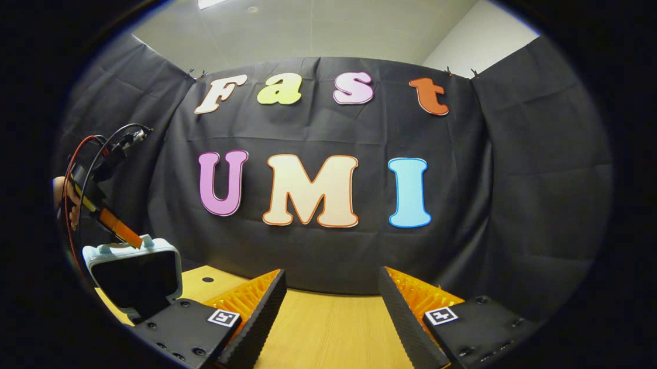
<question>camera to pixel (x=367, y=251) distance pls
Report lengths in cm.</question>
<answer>64.2 cm</answer>
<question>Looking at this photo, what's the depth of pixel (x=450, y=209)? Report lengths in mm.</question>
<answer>659 mm</answer>
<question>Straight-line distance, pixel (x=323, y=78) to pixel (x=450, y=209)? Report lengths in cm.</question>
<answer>92.0 cm</answer>
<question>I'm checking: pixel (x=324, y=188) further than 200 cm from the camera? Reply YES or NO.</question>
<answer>NO</answer>
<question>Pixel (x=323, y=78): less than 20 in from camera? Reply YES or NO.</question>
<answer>NO</answer>
